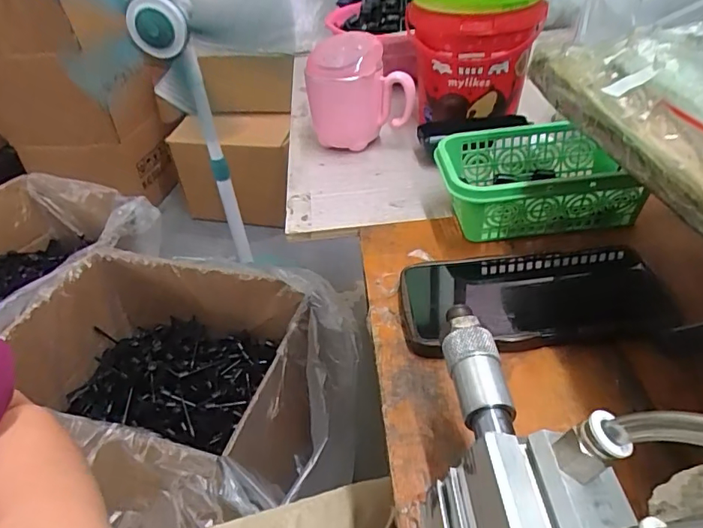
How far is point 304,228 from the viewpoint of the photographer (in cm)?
43.6

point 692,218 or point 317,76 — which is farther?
point 317,76

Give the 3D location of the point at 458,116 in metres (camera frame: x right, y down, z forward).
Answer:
(0.113, -0.157, 0.530)

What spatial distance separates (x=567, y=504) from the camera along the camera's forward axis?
0.488 ft

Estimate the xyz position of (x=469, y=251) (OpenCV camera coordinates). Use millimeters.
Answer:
(89, -9, 377)

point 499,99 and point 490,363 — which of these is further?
point 499,99

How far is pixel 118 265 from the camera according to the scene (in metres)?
0.884

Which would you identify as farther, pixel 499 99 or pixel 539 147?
pixel 499 99

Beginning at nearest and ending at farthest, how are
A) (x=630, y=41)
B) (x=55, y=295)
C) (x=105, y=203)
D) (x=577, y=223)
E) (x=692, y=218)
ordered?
1. (x=692, y=218)
2. (x=630, y=41)
3. (x=577, y=223)
4. (x=55, y=295)
5. (x=105, y=203)

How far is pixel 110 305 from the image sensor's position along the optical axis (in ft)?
3.005

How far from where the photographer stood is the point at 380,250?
0.398 metres

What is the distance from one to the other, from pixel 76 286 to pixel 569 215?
2.587 ft

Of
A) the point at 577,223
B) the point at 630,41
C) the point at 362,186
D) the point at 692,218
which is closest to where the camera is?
the point at 692,218

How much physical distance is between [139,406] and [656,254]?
78.2cm

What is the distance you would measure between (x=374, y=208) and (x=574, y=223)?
16.4 cm

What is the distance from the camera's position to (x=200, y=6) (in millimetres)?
1931

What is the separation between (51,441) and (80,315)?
697 mm

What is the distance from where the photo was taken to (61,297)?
83.5 cm

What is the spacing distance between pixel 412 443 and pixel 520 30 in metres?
0.390

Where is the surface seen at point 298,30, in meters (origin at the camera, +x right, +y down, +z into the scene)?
(-0.152, -0.675, 1.442)

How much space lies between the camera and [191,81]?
1034mm

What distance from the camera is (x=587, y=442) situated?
0.152 m

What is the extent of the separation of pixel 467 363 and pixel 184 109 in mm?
2010
